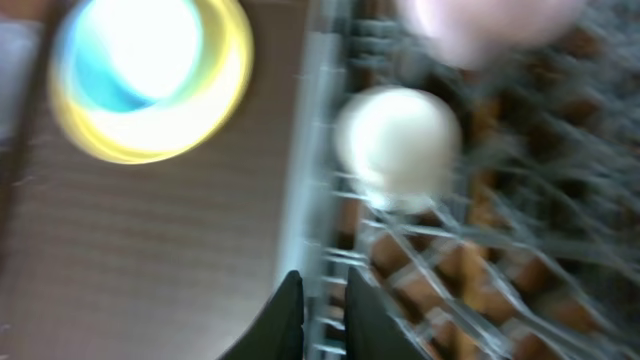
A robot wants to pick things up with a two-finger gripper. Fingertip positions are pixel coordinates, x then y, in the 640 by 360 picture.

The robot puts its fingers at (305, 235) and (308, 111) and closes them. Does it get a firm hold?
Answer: No

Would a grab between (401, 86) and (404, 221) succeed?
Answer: Yes

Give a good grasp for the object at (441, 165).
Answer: [[348, 207], [441, 95]]

